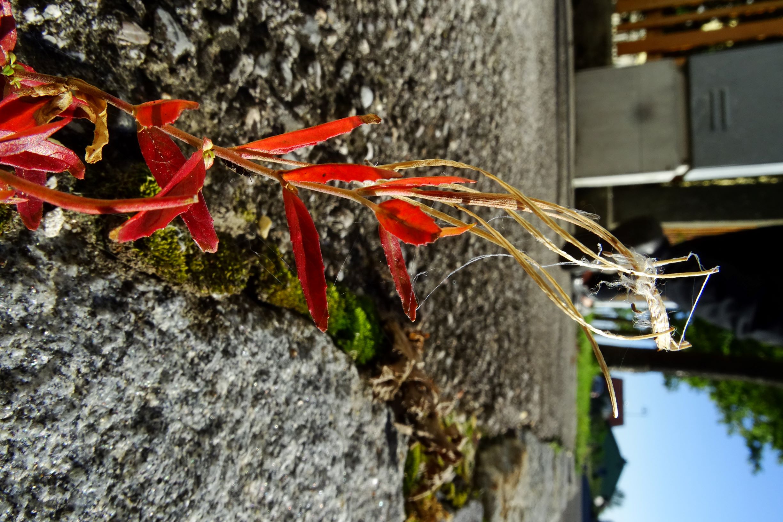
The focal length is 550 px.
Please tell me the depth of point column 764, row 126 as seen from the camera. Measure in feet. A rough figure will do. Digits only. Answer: 11
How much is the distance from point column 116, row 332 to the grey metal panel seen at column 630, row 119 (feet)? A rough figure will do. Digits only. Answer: 12
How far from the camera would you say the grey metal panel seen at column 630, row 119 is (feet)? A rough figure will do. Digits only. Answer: 12
